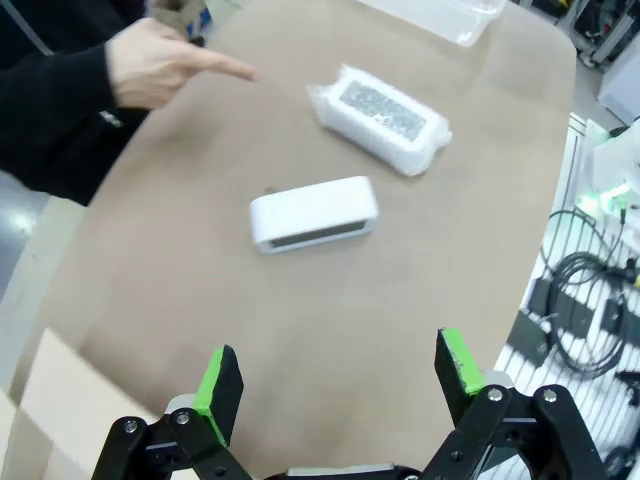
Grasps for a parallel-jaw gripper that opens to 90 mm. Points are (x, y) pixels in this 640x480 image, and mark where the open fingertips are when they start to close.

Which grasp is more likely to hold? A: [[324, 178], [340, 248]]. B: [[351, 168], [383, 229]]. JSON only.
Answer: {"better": "A", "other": "off_balance"}

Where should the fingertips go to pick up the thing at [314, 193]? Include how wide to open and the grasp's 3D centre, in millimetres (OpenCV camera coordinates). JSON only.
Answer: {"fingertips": [[314, 180], [315, 255]], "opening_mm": 89, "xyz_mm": [-3, -29, 405]}

